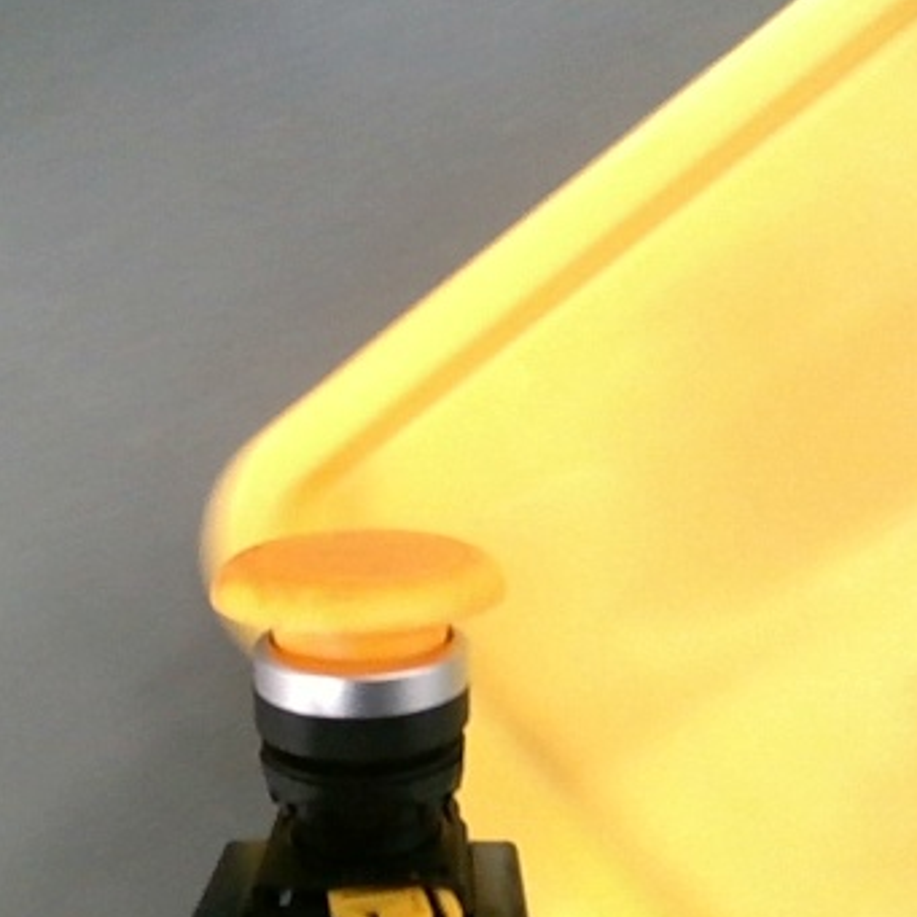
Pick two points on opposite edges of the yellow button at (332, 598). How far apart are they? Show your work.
Real span ≈ 3.8 cm
Edges: (211, 598), (498, 598)
Span in pixels = 498 − 211 = 287 px
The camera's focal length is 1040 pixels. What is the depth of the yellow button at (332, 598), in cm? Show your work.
Depth = focal length × real span ÷ span in pixels = 1040 × 3.8 ÷ 287 = 13.8 cm
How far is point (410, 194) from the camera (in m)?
0.254
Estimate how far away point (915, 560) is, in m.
0.288
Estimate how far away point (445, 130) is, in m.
0.250
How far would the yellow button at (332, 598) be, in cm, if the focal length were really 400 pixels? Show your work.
Depth = focal length × real span ÷ span in pixels = 400 × 3.8 ÷ 287 = 5.3 cm
